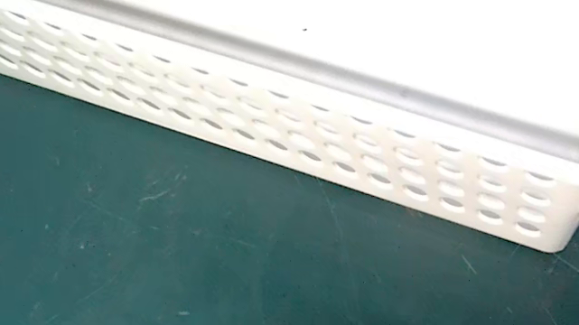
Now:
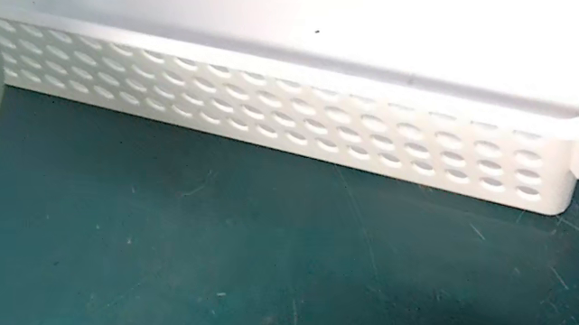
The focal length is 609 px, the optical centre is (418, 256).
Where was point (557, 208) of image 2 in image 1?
[556, 247]
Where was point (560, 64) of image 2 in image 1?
[564, 89]
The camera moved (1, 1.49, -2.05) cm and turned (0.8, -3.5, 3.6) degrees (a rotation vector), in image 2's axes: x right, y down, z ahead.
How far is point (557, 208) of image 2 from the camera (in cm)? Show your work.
In image 1: (556, 247)
Lens distortion: small
Without the rotation = (556, 247) rotated by (-0.8, 3.5, -3.6) degrees = (595, 245)
Parallax in x = 595 − 557 = 38 px
Pixels from centre = 595 − 418 = 177 px
Depth = (focal length × move right − pixels from centre × move ahead) ÷ parallax = (609 × 1 − 177 × (-2.05)) ÷ 38 = (609 − (-362.85)) ÷ 38 = 971.85 ÷ 38 = 25.6 cm
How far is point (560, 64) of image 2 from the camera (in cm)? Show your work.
In image 1: (564, 89)
Lens distortion: small, but non-square pixels can throw off triangulation
Depth ≈ 29.3 cm
